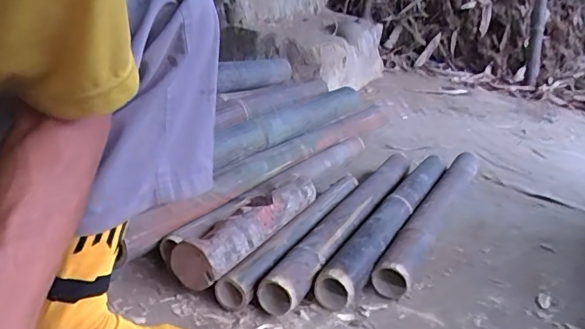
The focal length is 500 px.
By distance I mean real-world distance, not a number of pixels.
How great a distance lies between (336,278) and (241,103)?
56.0 centimetres

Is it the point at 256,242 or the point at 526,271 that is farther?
the point at 526,271

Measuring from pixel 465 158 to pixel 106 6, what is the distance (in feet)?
3.748

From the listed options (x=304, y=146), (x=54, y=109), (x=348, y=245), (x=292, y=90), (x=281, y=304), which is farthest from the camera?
(x=292, y=90)

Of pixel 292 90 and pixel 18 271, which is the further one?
pixel 292 90

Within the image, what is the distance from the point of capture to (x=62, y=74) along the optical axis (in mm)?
315

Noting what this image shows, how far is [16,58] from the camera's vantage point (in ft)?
0.979

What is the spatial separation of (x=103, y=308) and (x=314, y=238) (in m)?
0.356

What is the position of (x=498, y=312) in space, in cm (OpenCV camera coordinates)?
(31.0, 22.3, 75.0)

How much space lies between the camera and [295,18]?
7.279 feet

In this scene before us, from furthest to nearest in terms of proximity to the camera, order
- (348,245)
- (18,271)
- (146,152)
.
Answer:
(348,245), (146,152), (18,271)

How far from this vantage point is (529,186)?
129.2 cm

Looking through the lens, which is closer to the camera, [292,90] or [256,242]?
[256,242]

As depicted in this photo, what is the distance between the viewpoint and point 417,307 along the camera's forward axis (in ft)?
2.436

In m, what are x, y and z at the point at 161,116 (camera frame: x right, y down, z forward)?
(-0.131, -0.049, 0.503)

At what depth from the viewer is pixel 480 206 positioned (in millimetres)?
1136

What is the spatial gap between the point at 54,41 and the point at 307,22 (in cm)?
197.7

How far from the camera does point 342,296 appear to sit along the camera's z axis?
0.699 meters

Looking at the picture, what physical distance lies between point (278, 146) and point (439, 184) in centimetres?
37.4

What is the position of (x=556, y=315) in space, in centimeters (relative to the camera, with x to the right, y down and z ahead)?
(39.1, 22.4, 74.0)

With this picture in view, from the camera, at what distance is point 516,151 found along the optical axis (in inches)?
64.29

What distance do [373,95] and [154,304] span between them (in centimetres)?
165.6

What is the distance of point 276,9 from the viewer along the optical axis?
2.046 m
